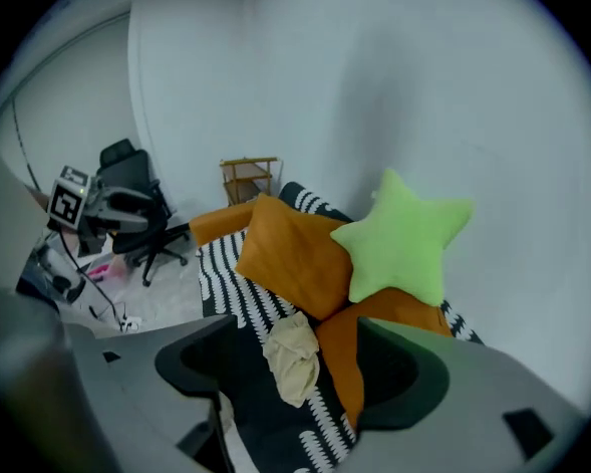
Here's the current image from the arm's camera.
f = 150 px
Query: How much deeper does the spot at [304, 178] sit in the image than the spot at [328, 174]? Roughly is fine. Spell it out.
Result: nineteen centimetres
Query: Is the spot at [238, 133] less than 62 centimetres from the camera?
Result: no
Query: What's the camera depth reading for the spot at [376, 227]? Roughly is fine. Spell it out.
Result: forty-one centimetres
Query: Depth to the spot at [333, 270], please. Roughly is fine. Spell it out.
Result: fifty-three centimetres
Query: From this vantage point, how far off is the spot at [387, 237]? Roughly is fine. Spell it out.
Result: thirty-eight centimetres
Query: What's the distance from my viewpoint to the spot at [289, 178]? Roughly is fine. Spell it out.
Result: one hundred seven centimetres
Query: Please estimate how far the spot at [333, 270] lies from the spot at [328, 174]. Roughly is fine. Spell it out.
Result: forty-seven centimetres
